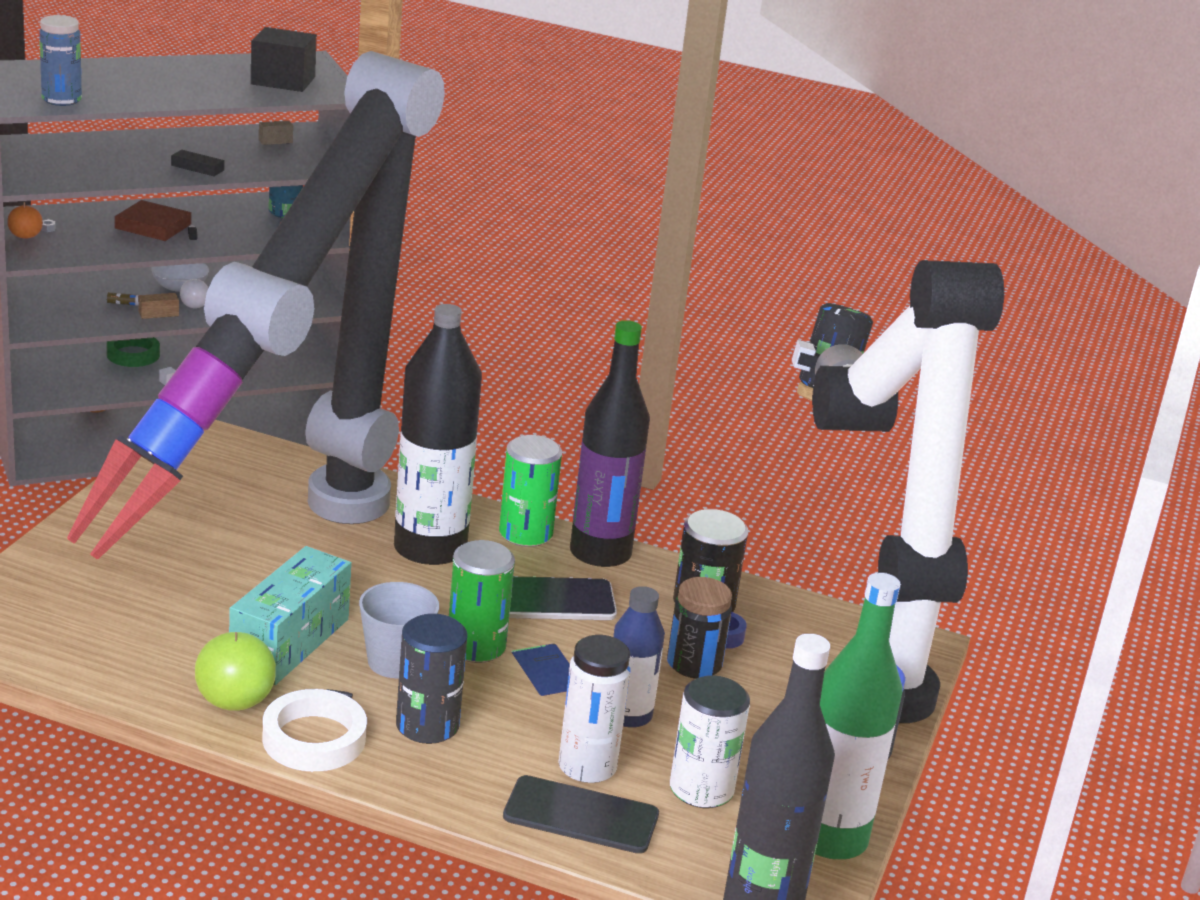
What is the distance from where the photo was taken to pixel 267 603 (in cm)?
207.5

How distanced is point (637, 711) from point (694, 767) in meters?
0.137

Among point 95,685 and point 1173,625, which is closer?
point 95,685

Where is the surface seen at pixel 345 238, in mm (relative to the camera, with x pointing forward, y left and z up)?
(3846, 496, 413)

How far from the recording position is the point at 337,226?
2.087 meters

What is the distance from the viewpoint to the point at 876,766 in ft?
6.183

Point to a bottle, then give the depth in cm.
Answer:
(612, 459), 227.9 cm

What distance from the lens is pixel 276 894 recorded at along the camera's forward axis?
9.452 feet

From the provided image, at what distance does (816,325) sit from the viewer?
7.974ft

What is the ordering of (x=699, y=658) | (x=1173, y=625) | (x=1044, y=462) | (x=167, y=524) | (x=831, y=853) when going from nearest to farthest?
1. (x=831, y=853)
2. (x=699, y=658)
3. (x=167, y=524)
4. (x=1173, y=625)
5. (x=1044, y=462)

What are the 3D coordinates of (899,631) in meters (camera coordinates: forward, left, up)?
(2.105, -0.320, -0.194)

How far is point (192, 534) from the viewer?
231.8cm

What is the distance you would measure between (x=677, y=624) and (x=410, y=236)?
3005 millimetres

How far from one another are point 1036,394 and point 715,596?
262.9cm

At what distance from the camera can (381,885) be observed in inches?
114.99

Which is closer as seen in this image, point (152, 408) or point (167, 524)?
point (152, 408)

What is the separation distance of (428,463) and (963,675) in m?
1.610

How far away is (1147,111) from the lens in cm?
519.1
